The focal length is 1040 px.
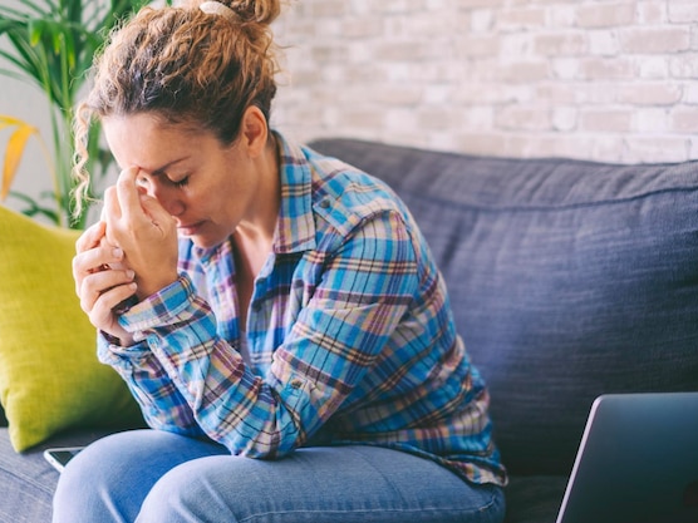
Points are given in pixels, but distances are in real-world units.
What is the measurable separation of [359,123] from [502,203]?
3.30 ft

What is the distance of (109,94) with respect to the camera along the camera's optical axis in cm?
142

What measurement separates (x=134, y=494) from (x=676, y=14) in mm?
1422

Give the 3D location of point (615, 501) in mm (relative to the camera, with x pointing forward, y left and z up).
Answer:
(1165, -298, -268)

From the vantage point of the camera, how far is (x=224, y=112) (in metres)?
1.43

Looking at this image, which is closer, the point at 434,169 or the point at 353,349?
the point at 353,349

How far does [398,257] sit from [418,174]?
72 cm

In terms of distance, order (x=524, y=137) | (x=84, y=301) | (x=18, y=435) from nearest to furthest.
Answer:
(x=84, y=301), (x=18, y=435), (x=524, y=137)

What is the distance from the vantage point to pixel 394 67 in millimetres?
2768

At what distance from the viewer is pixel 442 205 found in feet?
6.76

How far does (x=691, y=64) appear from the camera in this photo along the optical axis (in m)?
2.08

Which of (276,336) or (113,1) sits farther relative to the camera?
(113,1)

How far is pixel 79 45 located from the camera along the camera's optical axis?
7.89 ft

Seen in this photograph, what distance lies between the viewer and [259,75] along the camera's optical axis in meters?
1.50

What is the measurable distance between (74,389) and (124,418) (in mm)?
128

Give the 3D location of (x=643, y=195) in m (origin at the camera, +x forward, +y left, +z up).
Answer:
(1.76, -0.50, 0.11)

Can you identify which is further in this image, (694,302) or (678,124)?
(678,124)

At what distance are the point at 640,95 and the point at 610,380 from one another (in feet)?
2.47

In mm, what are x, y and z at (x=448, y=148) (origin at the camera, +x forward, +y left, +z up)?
(2634, -253, 286)

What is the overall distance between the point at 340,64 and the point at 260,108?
4.78 ft

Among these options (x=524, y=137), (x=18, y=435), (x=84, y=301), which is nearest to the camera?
(x=84, y=301)

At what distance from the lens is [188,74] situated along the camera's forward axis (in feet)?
4.60

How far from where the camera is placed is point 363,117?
2881 mm
